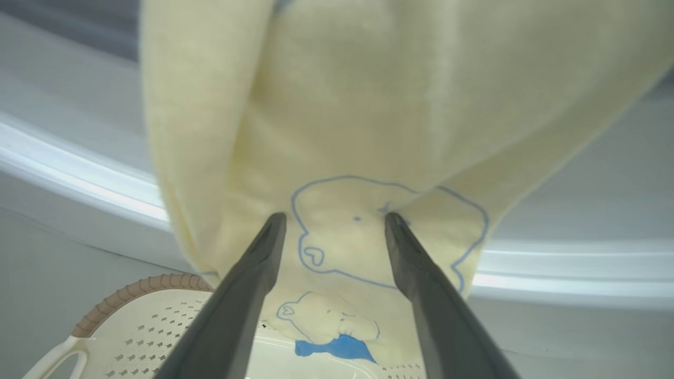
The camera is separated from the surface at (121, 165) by 12 centimeters.
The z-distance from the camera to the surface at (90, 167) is 13 centimeters.
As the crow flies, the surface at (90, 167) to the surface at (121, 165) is 2 centimeters.
